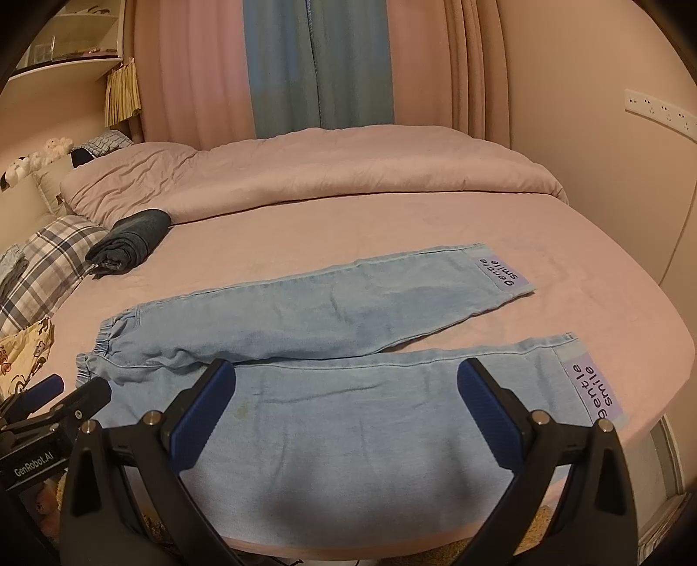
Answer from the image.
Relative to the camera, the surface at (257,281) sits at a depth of 39.5 centimetres.
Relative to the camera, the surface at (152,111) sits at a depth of 105.8 centimetres.
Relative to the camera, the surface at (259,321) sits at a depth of 31.5 centimetres.
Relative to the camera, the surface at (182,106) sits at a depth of 108.8 centimetres.
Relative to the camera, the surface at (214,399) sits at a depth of 8.6 centimetres.
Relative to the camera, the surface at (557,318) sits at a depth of 26.8 centimetres.
